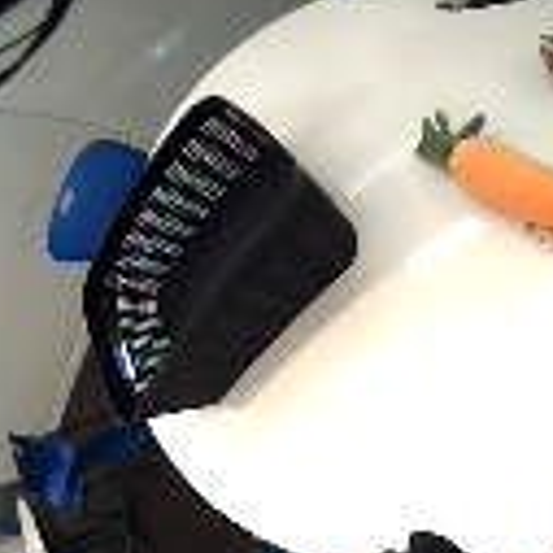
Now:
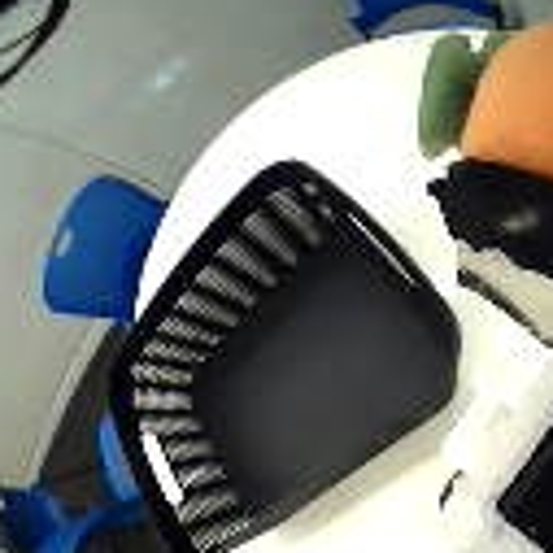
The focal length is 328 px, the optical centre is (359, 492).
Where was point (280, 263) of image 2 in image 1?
[222, 179]
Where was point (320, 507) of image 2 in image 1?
[255, 374]
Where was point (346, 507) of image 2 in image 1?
[270, 373]
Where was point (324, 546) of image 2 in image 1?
[254, 414]
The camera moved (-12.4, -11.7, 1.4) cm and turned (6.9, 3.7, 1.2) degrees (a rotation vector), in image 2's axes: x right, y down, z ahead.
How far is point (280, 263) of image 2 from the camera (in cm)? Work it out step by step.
Same point in image 1: (222, 179)
Lens distortion: too large to triangulate
Depth ≈ 35.0 cm
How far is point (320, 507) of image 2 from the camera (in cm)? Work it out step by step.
Same point in image 1: (255, 374)
Lens distortion: too large to triangulate
Depth ≈ 39.9 cm
